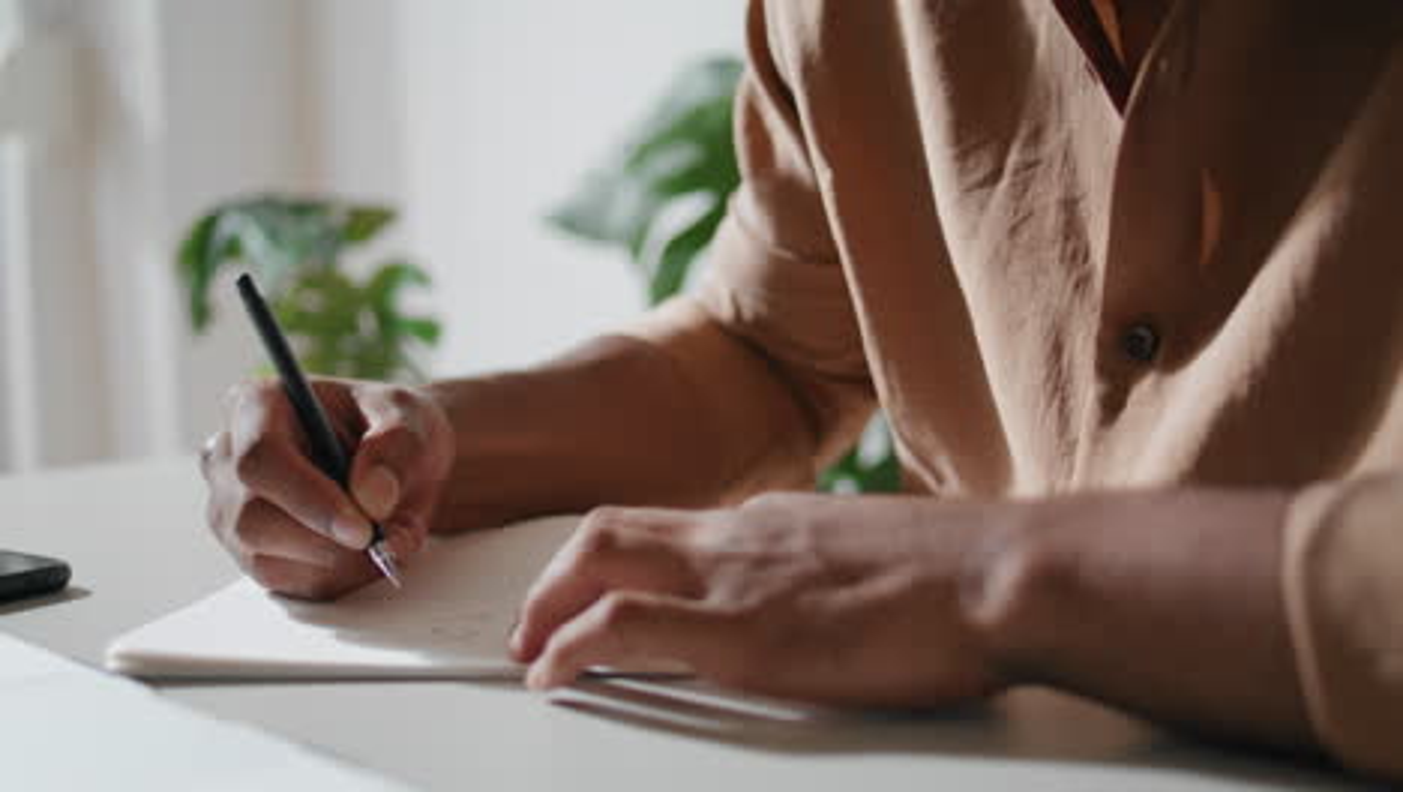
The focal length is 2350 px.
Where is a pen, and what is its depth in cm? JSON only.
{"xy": [310, 415], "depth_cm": 95.5}
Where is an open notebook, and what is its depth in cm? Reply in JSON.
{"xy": [361, 625], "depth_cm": 89.2}
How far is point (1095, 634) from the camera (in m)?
0.743
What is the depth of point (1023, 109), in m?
1.009
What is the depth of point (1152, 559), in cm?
73.8
